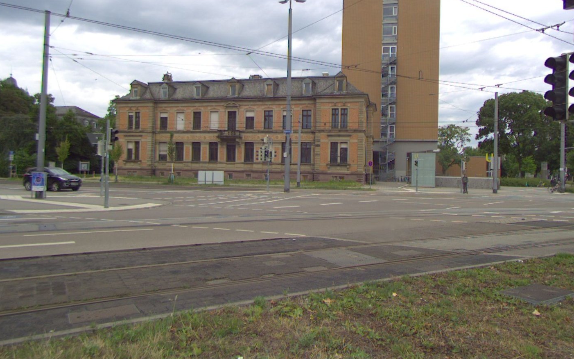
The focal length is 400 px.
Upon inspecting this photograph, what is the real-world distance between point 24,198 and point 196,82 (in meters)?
40.7

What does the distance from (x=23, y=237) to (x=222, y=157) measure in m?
47.3

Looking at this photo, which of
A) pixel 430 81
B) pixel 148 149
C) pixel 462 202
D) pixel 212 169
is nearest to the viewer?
pixel 462 202

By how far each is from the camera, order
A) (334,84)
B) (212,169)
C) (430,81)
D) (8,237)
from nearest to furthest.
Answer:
(8,237)
(212,169)
(334,84)
(430,81)

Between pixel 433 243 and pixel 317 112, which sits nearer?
pixel 433 243

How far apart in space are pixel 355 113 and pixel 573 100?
4407 cm

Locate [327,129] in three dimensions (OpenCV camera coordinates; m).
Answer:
(5.15, -6.10, 50.86)

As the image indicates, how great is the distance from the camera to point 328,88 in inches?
2021

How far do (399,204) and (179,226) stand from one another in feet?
38.7

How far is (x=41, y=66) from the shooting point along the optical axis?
19563 millimetres

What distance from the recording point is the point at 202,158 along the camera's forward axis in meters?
55.7

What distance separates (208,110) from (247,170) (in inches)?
388

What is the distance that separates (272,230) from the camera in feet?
32.8

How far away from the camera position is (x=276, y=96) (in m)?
53.1

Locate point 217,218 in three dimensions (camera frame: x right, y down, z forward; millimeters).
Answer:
(-2107, 1139, 12272)

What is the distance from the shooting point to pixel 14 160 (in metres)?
55.4

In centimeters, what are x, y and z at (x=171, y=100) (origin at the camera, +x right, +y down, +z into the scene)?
(-1642, -1083, 5670)

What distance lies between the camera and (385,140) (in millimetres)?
74172

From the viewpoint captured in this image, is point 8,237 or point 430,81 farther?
point 430,81

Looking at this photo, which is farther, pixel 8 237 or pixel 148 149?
pixel 148 149

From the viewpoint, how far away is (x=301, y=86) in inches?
2060

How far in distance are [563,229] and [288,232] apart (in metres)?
8.25

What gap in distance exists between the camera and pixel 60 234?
8.76 meters
